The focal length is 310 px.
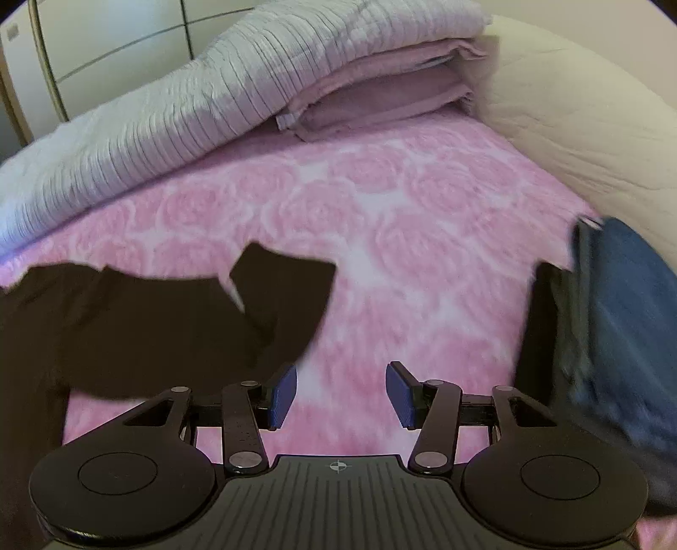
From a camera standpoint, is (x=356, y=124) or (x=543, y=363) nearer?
(x=543, y=363)

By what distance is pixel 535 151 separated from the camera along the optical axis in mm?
483

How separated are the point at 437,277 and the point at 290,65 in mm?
409

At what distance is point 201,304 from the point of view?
324 millimetres

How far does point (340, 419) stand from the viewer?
25.5 centimetres

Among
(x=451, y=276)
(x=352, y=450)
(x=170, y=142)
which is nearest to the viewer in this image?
(x=352, y=450)

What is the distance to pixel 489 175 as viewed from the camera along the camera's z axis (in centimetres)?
44.0

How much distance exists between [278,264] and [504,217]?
1.006 ft

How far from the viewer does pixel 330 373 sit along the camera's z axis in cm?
27.9

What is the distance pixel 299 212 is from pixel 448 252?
0.639 feet

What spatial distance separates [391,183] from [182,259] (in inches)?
12.10

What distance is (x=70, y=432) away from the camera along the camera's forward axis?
0.24 m

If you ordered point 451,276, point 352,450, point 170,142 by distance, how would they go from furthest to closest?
1. point 170,142
2. point 451,276
3. point 352,450

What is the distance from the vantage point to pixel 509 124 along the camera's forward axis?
20.03 inches

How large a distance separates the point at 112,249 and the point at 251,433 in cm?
47.9

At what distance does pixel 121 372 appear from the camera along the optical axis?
0.914 ft

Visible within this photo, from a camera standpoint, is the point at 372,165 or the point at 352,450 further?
the point at 372,165

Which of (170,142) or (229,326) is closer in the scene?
(229,326)

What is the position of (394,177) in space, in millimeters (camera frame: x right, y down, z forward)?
(99, -173, 443)

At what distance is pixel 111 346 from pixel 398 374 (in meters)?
0.33

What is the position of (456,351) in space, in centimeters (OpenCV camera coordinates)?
(11.8, 5.2, 27.6)

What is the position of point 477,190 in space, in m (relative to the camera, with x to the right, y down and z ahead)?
(0.222, -0.155, 0.419)

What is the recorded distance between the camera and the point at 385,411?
25.6cm
